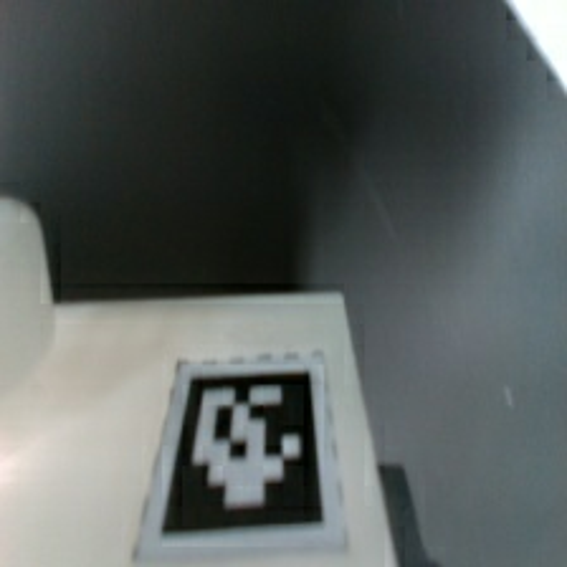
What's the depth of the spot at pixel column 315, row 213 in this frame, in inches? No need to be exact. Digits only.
4
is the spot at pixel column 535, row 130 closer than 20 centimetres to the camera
yes
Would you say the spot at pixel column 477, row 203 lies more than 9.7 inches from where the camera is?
no
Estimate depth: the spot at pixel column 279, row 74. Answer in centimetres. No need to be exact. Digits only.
9
